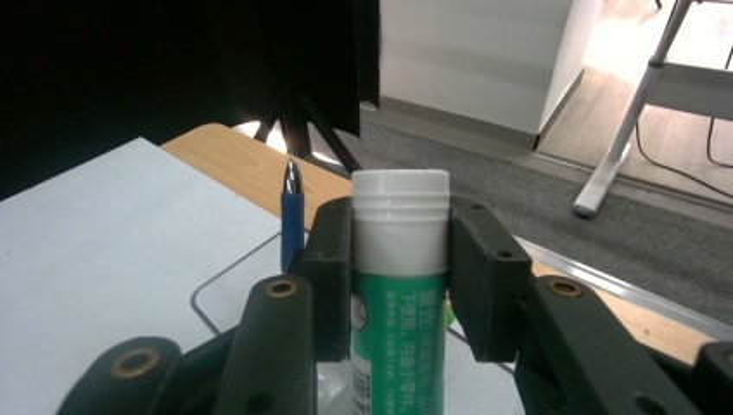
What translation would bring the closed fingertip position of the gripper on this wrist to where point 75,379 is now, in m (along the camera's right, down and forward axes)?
(-0.195, 0.104, 0.127)

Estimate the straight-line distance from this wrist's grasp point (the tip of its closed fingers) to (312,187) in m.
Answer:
0.308

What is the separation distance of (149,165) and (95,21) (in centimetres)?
68.3

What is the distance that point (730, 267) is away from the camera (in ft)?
3.463

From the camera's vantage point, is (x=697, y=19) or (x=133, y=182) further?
(x=697, y=19)

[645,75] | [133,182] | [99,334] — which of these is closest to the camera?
[99,334]

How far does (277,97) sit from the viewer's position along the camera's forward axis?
1391 mm

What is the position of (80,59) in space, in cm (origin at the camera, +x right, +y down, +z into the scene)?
(-64.6, -33.3, 84.4)

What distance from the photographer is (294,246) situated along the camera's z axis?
7.03 inches

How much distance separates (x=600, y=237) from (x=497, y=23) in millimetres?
808

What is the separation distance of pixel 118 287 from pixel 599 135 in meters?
1.794

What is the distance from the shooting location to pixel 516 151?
1528mm

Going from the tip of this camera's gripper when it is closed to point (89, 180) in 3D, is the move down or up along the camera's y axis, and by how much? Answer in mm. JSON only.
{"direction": "up", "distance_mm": 35}

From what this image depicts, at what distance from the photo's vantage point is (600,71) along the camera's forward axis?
2.069 meters

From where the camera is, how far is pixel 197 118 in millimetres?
1185

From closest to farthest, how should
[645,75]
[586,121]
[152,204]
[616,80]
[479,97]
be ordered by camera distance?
[152,204], [645,75], [479,97], [586,121], [616,80]

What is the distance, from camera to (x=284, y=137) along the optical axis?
1510 millimetres

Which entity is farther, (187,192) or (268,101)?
(268,101)

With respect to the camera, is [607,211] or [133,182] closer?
[133,182]

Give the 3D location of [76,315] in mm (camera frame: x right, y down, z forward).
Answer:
(-213, 80, 275)

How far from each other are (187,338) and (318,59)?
3.903ft

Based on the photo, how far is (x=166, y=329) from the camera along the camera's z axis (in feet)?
0.863

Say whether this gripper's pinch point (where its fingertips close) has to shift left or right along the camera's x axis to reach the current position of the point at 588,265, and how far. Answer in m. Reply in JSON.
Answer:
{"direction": "right", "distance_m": 0.637}

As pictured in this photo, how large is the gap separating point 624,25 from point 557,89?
1755 millimetres

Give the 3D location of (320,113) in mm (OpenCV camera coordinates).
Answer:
(-169, -351, 1411)

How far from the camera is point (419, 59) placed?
1.579 m

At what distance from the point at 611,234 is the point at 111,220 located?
1.295m
